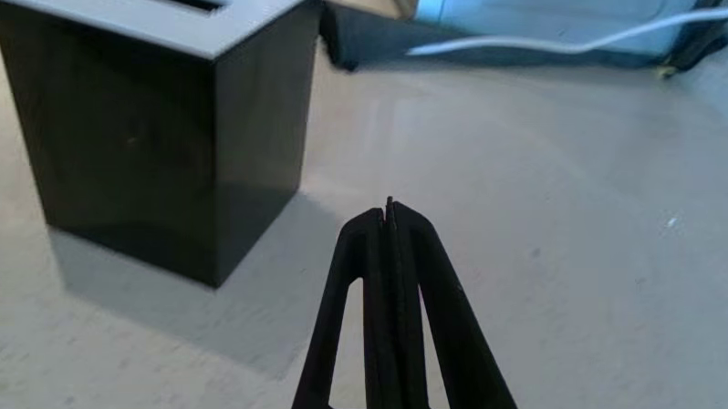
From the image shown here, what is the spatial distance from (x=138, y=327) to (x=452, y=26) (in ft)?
1.693

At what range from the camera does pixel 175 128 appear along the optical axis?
292mm

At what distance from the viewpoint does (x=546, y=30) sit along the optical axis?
730 millimetres

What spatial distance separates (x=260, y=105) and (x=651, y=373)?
0.281m

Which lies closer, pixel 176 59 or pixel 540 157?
pixel 176 59

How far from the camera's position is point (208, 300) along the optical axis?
34.6 cm

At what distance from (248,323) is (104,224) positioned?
10.9cm

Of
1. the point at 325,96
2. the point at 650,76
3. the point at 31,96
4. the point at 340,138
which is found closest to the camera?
the point at 31,96

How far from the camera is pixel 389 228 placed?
0.114 metres

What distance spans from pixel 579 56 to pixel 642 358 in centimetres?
47.4

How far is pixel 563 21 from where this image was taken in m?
0.727

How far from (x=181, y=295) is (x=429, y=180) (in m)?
0.228

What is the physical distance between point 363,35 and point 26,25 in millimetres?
396

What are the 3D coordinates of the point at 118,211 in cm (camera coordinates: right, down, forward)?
(-14.5, 0.4, 34.1)

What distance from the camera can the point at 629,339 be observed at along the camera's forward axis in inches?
14.75

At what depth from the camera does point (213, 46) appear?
27.6 cm

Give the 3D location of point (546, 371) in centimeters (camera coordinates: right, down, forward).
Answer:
(10.7, 9.8, 34.3)

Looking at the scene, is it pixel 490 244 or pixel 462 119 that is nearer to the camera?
pixel 490 244

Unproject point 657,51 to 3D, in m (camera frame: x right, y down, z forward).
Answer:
(0.364, -0.190, 0.761)

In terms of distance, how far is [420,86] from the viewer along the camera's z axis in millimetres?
623

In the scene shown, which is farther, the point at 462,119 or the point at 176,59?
the point at 462,119

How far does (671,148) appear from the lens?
0.600 meters

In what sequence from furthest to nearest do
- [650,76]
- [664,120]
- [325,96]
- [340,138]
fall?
[650,76], [664,120], [325,96], [340,138]
